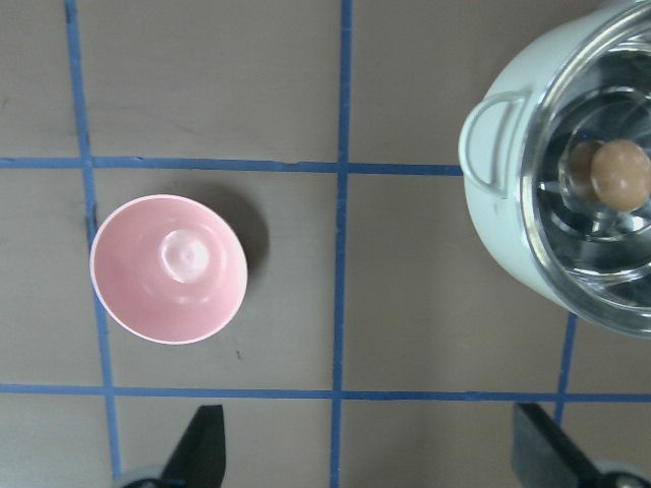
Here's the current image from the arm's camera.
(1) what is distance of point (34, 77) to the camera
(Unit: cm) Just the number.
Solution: 42.2
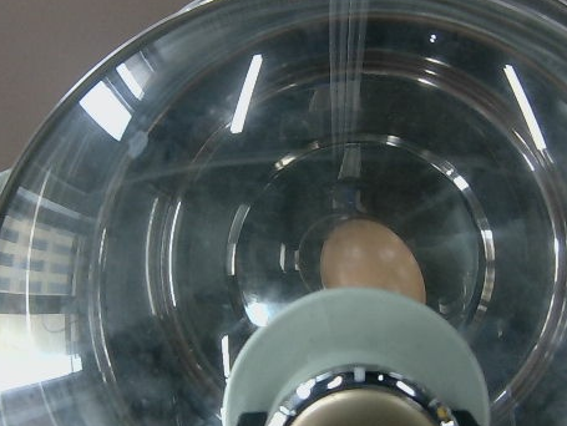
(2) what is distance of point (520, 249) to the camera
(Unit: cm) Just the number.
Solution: 24.5
